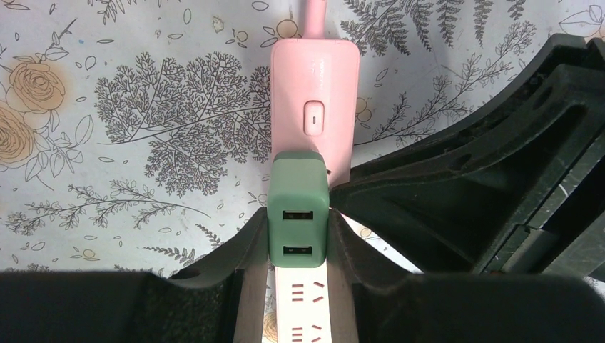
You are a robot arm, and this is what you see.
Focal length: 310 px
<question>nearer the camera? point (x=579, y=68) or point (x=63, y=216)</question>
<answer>Point (x=579, y=68).</answer>
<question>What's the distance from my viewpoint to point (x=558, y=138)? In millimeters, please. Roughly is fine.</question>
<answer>About 88 millimetres.</answer>
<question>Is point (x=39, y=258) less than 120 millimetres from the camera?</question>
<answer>No.</answer>
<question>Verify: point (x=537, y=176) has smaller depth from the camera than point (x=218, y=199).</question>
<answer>Yes.</answer>
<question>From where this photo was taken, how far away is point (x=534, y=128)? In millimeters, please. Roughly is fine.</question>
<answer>About 90 millimetres.</answer>
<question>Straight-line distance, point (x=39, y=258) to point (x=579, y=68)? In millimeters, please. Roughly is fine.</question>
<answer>About 308 millimetres.</answer>
